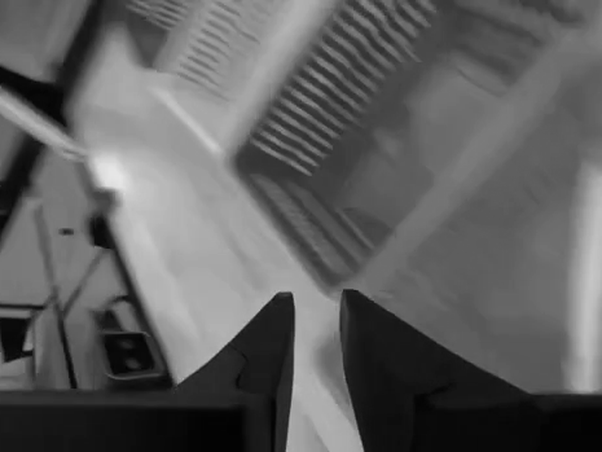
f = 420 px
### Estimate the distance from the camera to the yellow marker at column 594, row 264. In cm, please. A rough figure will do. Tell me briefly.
16 centimeters, roughly.

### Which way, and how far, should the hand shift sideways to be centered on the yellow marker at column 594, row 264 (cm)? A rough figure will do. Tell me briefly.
Maybe 11 centimeters to the right.

